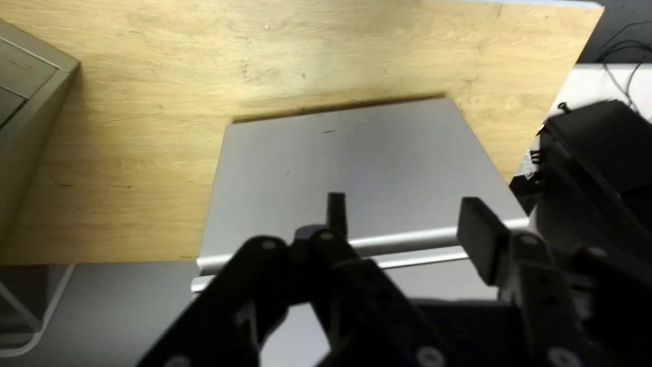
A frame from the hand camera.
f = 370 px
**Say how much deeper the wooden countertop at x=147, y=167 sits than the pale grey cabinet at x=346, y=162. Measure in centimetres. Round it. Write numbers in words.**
sixteen centimetres

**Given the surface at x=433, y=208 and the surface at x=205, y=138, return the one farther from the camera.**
the surface at x=205, y=138

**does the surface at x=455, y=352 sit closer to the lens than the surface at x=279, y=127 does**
yes

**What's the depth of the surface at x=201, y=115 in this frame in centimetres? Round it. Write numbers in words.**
fifty-four centimetres

